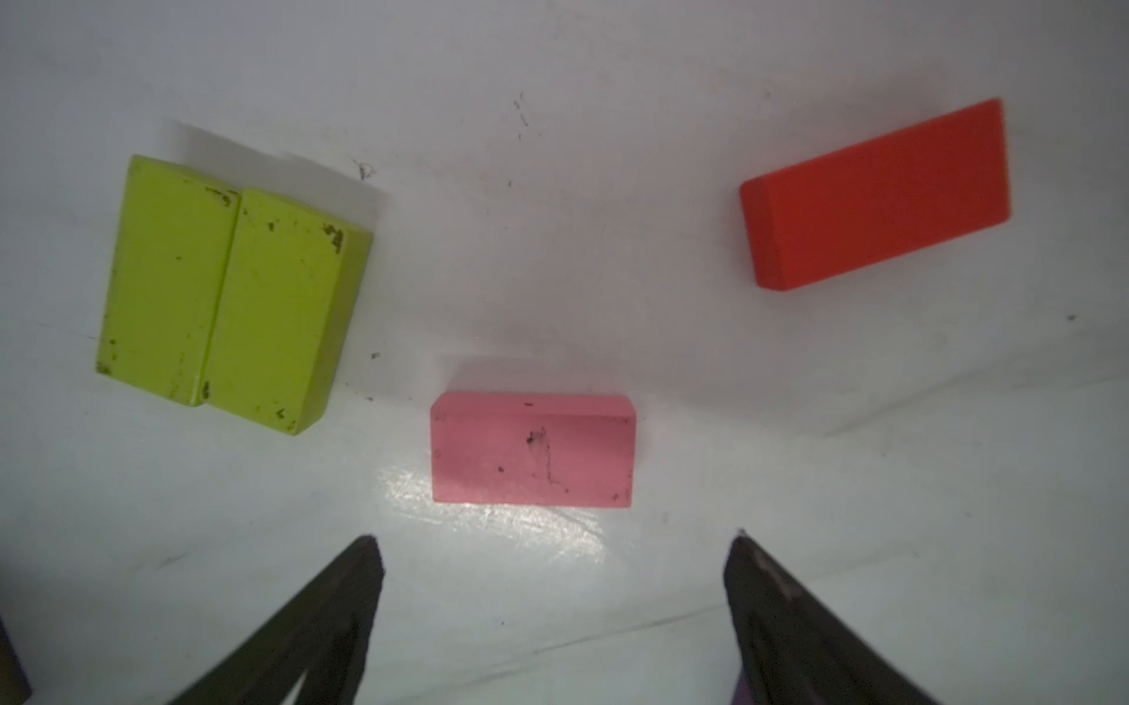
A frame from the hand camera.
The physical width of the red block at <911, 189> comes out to 29 millimetres.
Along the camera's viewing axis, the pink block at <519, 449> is 116 millimetres out.
